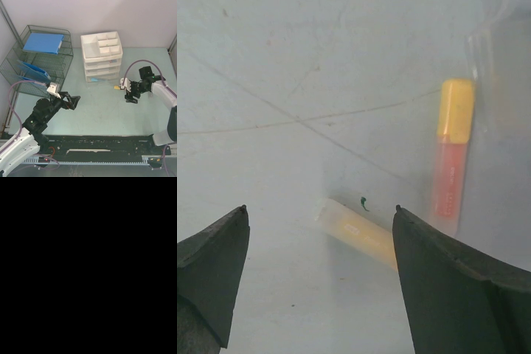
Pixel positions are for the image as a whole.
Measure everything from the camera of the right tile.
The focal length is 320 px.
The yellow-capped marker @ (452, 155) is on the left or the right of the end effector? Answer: Right.
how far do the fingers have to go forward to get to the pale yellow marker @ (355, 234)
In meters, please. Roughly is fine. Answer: Approximately 0.03 m.
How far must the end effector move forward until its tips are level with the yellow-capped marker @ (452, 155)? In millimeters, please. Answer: Approximately 75 mm.
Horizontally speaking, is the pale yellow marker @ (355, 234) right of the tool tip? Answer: Yes.
